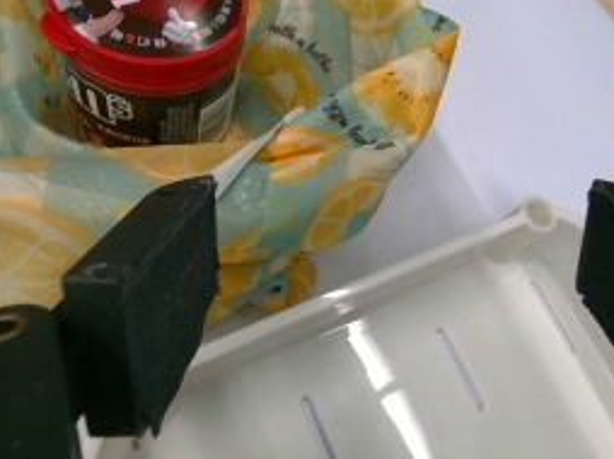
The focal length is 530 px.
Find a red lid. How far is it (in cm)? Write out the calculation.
Pixel: (146, 1)
Edges: (47, 4), (245, 15)
Size in pixels = sqrt((245 - 47)^2 + (15 - 4)^2) = 198 px
Actual size ≈ 6.1 cm
Depth = focal length * actual size / size in pixels = 530 * 6.1 / 198 = 16.3 cm
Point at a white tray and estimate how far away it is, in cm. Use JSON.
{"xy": [445, 361], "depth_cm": 21.8}
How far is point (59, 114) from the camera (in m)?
0.21
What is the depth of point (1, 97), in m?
0.19
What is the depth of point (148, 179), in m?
0.14
